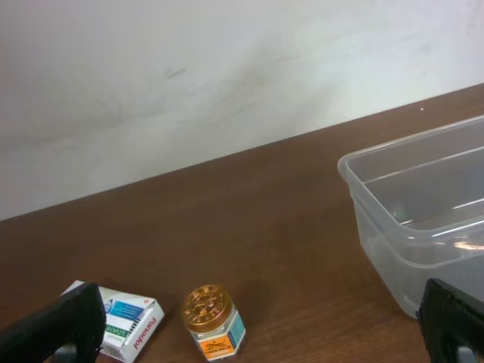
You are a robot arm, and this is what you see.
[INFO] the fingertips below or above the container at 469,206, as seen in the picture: below
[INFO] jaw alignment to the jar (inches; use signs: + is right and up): [-1.6, -5.1]
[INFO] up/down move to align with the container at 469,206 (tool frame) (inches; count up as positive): -4.2
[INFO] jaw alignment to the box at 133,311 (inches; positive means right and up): [-4.8, -6.6]
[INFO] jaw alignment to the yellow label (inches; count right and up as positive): [-1.5, -6.4]
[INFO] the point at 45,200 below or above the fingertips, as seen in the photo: above
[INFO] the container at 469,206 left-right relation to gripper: right
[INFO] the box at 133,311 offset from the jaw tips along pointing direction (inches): 5.8
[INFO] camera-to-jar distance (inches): 10.0
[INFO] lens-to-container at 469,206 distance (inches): 14.0
